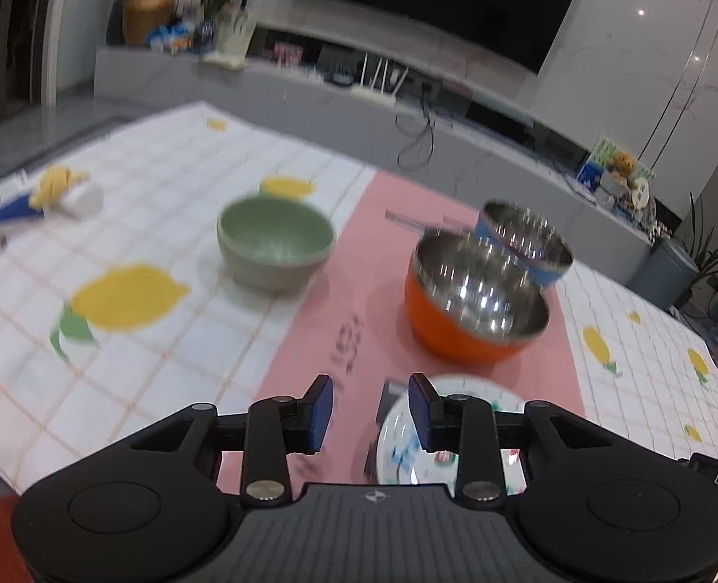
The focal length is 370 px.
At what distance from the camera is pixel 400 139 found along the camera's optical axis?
138.0 cm

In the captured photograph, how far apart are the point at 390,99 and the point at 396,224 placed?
1.202 m

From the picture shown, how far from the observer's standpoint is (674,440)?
0.979ft

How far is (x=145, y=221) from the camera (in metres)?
0.316

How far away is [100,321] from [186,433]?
0.204m

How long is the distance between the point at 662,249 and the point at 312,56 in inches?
72.51

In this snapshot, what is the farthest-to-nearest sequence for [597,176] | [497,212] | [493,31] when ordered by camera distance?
1. [597,176]
2. [493,31]
3. [497,212]

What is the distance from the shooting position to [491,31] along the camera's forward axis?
1.144 meters

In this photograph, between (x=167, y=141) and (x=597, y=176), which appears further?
(x=597, y=176)

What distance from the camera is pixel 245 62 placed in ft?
4.520

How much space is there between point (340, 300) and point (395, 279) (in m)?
0.070

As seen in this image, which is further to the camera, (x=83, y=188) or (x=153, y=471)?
(x=83, y=188)

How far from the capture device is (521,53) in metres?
1.162

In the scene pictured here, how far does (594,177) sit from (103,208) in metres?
1.845

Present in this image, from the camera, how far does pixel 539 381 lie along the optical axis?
313 mm

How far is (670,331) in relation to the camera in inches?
19.91

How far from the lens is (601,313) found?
0.449m

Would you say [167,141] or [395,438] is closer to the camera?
[395,438]

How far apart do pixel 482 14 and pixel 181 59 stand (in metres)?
1.347

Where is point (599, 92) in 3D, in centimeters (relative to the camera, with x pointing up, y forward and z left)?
(91.0, 121.8, -107.5)

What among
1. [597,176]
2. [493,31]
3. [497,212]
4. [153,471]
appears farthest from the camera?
[597,176]

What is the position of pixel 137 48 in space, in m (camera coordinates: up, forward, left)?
(1.271, 1.346, 1.175)

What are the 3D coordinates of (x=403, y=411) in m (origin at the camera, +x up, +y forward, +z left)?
(-0.075, 0.222, -0.028)
